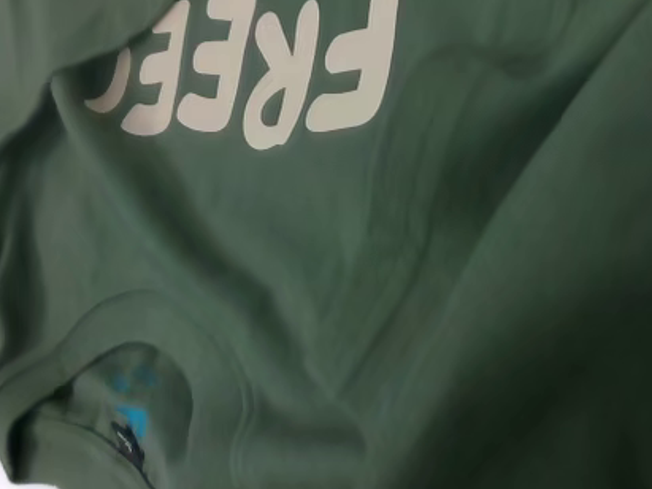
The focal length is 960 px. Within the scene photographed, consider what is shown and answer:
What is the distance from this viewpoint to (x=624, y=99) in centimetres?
20.5

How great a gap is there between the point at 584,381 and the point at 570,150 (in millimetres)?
52

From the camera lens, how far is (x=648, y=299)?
203mm

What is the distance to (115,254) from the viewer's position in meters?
0.380

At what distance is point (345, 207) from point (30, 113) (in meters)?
0.195

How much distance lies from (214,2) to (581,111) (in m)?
0.194

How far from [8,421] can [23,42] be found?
167 mm

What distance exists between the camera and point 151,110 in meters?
0.386

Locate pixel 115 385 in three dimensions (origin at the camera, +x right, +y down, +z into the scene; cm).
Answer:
(-7.8, 5.2, 36.2)

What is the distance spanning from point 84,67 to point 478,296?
0.811 feet

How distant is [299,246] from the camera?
0.299 meters

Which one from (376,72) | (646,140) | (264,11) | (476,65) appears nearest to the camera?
(646,140)

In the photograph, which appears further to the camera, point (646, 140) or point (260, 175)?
point (260, 175)

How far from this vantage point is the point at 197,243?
335 millimetres

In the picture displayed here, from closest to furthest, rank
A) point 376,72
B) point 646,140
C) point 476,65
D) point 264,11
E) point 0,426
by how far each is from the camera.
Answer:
1. point 646,140
2. point 476,65
3. point 376,72
4. point 264,11
5. point 0,426

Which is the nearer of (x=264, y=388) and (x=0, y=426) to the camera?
(x=264, y=388)

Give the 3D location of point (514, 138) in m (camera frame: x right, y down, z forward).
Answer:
(0.045, -0.025, 0.230)

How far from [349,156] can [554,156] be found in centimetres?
8.9

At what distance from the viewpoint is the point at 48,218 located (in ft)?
1.404

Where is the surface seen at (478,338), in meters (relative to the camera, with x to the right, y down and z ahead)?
(0.035, 0.022, 0.219)

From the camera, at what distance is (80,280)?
1.306ft

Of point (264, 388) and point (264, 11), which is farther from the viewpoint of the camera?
point (264, 11)

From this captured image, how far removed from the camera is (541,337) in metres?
0.213
